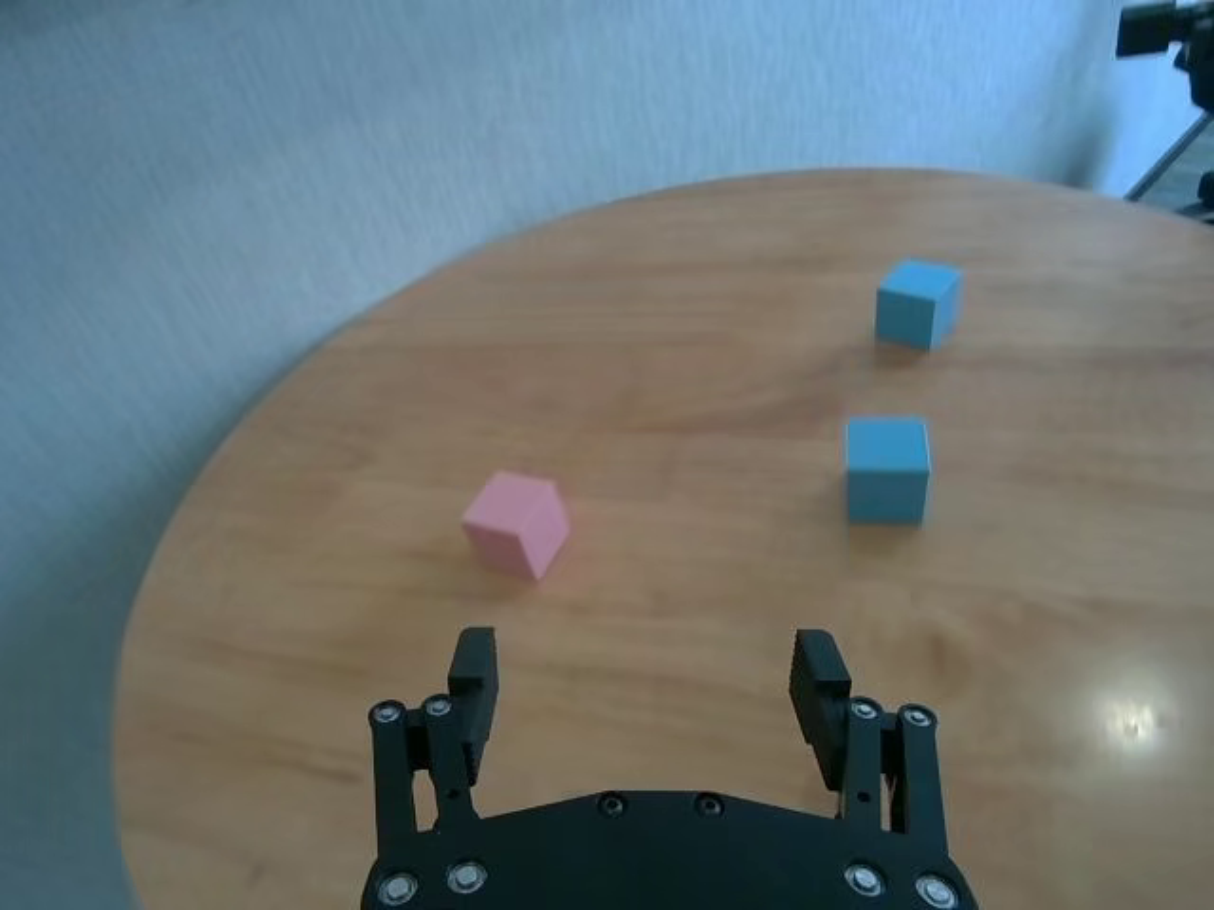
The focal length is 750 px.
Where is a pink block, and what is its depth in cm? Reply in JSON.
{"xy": [516, 526], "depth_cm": 29.7}
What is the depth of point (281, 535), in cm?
37.0
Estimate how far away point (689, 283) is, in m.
0.471
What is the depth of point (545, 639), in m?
0.291
